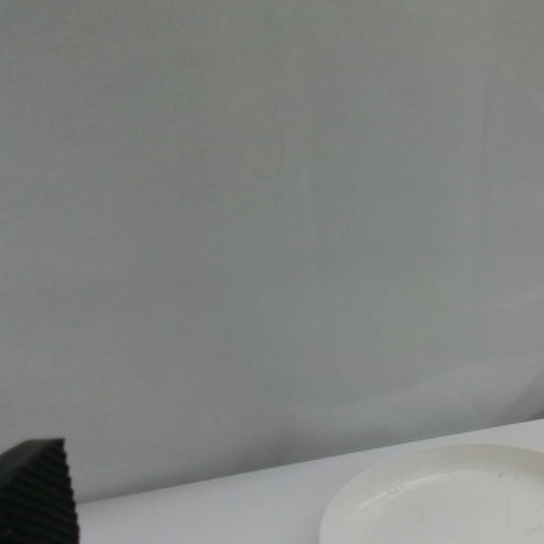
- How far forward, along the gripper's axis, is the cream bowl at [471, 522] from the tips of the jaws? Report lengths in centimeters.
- 30.7 cm
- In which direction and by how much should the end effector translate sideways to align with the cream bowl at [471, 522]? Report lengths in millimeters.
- Right by 75 mm
